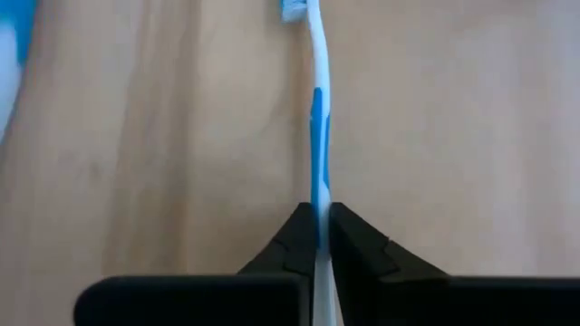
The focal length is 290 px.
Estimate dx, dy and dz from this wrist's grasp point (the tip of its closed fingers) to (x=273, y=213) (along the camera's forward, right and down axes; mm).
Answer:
(6, -18, 1)

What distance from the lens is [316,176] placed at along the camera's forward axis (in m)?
0.114

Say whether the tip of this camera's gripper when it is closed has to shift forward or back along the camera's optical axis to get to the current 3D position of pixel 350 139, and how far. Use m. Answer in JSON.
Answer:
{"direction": "forward", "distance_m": 0.022}

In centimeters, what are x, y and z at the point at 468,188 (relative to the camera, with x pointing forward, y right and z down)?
(15.0, 9.1, 1.3)

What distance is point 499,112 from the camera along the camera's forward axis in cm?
16.6

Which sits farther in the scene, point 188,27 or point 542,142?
point 542,142

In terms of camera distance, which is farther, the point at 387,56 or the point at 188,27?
the point at 387,56

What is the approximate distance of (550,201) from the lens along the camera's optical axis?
0.558ft

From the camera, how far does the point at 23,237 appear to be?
8.8cm

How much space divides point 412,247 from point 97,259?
126mm

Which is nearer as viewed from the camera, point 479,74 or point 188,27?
point 188,27

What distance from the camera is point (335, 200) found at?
0.125m

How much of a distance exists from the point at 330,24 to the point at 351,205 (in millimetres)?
84

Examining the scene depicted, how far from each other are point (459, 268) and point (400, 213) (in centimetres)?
4.3

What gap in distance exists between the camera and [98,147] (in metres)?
0.098

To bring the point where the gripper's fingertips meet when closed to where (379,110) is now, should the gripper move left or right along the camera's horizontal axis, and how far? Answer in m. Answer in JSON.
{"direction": "right", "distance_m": 0.031}

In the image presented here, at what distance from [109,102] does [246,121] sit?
0.160 feet

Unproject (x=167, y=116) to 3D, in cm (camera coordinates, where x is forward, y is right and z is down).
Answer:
(10.7, -4.6, -1.8)

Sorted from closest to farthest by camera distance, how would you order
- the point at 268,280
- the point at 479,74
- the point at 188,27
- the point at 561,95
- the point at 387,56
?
the point at 268,280
the point at 188,27
the point at 387,56
the point at 479,74
the point at 561,95

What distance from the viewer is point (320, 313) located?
11.0 cm

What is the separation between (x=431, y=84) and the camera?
0.152m

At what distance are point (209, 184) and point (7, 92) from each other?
0.069 meters

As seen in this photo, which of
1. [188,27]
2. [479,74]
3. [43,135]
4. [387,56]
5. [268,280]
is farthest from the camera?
[479,74]

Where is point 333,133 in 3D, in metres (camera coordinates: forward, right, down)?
(0.129, 0.019, -0.013)

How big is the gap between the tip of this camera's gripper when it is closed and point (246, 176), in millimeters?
32

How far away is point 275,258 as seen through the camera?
64 mm

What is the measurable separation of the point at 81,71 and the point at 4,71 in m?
0.020
